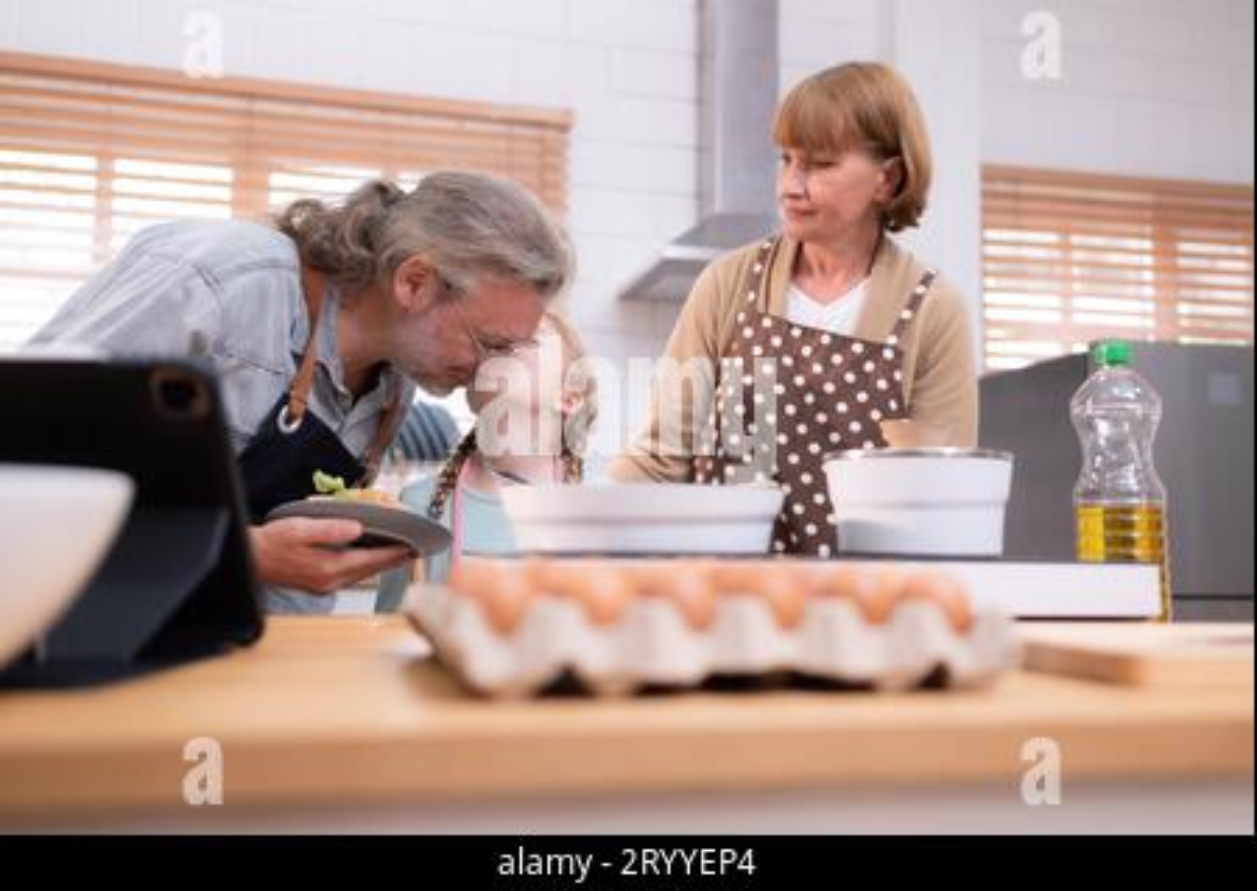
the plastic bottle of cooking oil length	1 foot
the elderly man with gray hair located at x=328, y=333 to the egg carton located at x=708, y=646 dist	4 feet
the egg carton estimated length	1 foot
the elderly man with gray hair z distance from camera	7 feet
